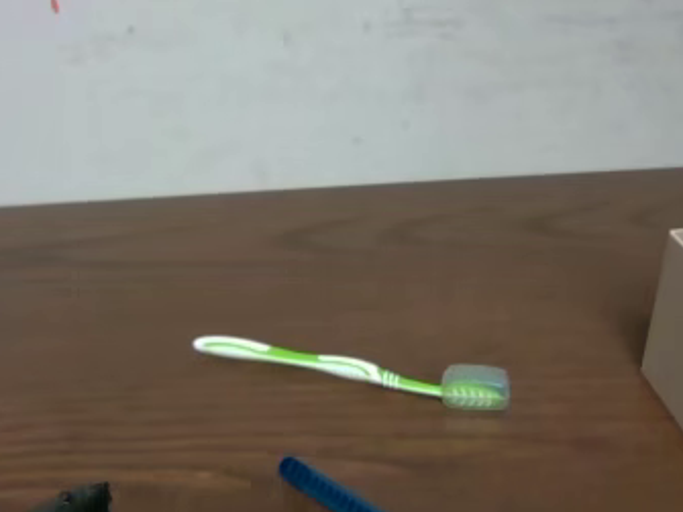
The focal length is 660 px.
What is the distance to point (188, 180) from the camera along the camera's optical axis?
2.025 feet

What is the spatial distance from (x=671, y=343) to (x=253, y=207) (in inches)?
14.72

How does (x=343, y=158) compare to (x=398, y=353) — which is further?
(x=343, y=158)

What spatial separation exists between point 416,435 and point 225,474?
0.096m

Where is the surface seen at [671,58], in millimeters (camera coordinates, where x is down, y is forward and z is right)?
(-178, 567, 296)

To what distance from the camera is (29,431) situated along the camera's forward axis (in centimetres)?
36.3

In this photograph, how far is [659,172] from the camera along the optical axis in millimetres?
611

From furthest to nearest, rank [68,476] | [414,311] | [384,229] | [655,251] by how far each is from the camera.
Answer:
[384,229]
[655,251]
[414,311]
[68,476]

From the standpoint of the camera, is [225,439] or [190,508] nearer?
[190,508]

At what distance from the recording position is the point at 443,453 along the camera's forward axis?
0.324 metres

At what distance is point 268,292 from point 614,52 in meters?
0.368

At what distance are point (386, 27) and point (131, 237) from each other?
269 mm

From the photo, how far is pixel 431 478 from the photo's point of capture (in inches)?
12.23

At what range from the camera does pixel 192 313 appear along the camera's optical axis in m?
0.452

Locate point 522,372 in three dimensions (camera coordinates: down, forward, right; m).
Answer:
(0.067, 0.372, 0.105)

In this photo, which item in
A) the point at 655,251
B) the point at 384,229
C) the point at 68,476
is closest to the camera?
the point at 68,476

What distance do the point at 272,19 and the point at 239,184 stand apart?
0.489 ft

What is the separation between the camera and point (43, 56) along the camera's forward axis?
1.842 feet

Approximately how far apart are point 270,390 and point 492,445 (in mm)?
128

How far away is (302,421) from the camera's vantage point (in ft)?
1.156

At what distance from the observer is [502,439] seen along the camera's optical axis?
1.079 feet

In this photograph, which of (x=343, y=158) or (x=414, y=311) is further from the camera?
(x=343, y=158)

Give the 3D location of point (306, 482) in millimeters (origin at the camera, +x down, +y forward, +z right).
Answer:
(105, 306, -15)
